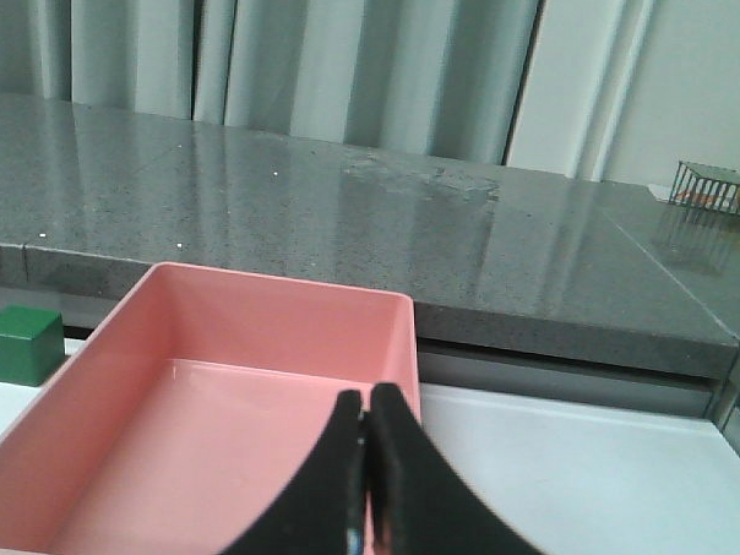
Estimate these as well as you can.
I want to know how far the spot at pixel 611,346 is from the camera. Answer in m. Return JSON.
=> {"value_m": 0.582}
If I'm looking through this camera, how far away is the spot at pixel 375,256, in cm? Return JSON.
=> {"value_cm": 66.1}
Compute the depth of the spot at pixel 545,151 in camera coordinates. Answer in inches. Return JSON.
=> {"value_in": 45.3}
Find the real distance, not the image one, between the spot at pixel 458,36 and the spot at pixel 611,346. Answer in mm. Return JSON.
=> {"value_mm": 763}
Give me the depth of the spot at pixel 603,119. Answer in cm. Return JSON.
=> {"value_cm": 111.0}
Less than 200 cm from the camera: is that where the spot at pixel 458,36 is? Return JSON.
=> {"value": true}
